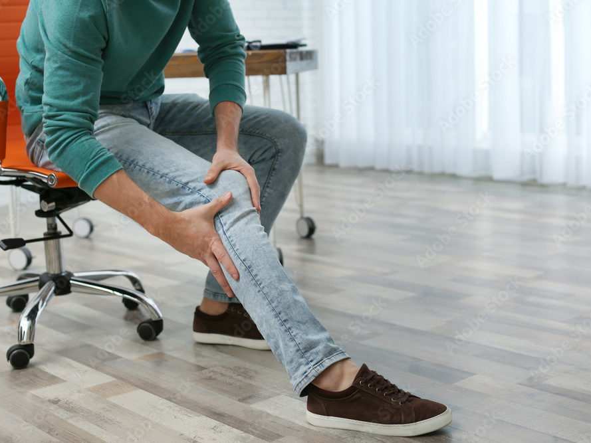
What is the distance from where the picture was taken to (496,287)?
6.99 ft

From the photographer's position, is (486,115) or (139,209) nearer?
(139,209)

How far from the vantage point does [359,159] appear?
4813 mm

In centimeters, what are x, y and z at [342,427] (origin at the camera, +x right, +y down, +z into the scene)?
(8, 36, 127)

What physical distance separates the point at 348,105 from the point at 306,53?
2455mm

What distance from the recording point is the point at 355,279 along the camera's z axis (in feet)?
7.46

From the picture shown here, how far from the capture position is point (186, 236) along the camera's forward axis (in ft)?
4.25

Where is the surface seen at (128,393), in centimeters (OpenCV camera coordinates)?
(-33, 35, 146)

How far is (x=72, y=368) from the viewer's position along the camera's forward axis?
5.28ft

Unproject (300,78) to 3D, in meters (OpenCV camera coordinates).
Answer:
(0.03, -1.04, 5.28)

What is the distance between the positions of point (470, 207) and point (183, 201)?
7.41ft

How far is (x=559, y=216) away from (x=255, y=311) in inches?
86.2

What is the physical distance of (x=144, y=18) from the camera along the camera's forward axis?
144 centimetres

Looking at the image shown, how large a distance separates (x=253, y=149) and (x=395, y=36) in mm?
3022

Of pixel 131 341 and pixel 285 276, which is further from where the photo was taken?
pixel 131 341

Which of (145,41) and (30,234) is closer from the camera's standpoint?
(145,41)

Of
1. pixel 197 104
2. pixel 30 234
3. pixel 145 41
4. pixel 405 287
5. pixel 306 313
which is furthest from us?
pixel 30 234

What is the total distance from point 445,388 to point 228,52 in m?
0.89

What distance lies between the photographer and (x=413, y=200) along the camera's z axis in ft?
11.8

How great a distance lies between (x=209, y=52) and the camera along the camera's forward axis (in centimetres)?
170

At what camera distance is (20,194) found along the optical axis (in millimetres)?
3523

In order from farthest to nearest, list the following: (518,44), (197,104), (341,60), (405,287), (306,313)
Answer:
(341,60)
(518,44)
(405,287)
(197,104)
(306,313)

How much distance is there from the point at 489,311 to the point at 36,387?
1130 mm
